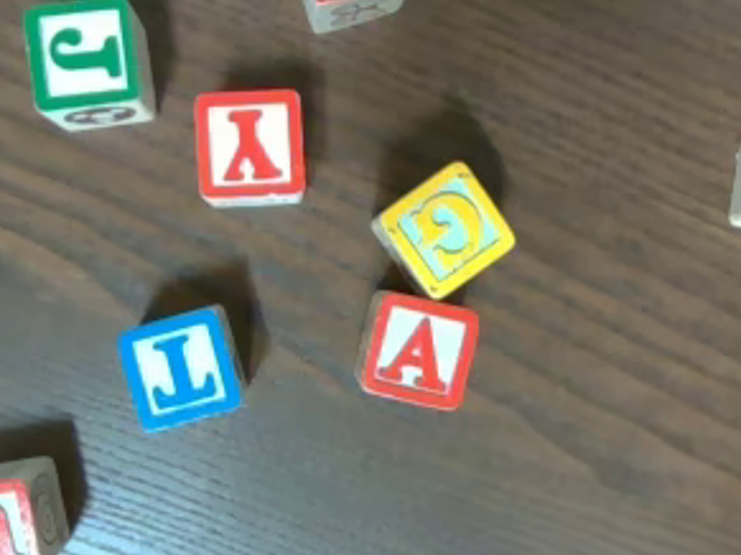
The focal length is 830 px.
Which thirds line would the red-lettered cube located at x=250, y=126 have to cross the centre of the frame to reach: right or left?
(1) left
(2) right
Answer: 2
If you walked around to the far side and faced the camera, would the yellow cube located at x=444, y=232 be on your right or left relative to the red-lettered cube located at x=250, y=126?
(1) right
(2) left
Answer: 2
Someone behind the camera is looking at the blue-faced cube located at x=182, y=367. Which way should they turn their head to see the yellow cube located at x=444, y=232, left or right?
(1) right
(2) left
Answer: 1
